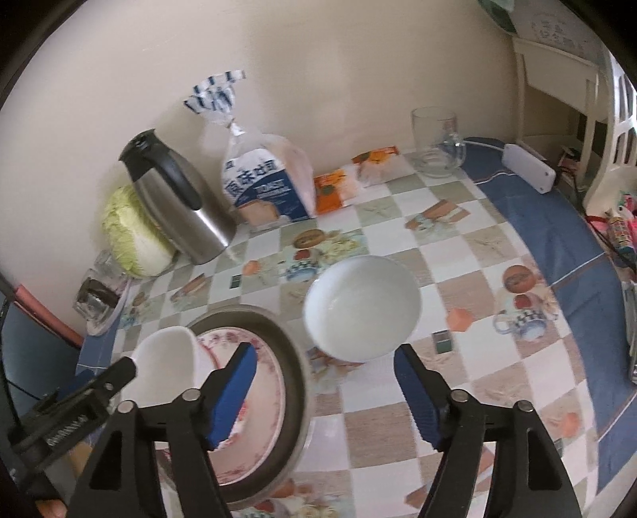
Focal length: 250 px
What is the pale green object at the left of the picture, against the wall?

A head of cabbage

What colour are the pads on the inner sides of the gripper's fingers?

The pads on the gripper's fingers are blue.

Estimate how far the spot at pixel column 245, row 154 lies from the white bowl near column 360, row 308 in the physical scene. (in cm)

27.1 cm

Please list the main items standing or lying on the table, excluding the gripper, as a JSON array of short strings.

["metal thermos jug", "cabbage", "bag of bread", "orange and clear packets", "glass mug", "white bowl", "white cup or bowl", "patterned plate", "round metal dish", "glass container", "white electronic device"]

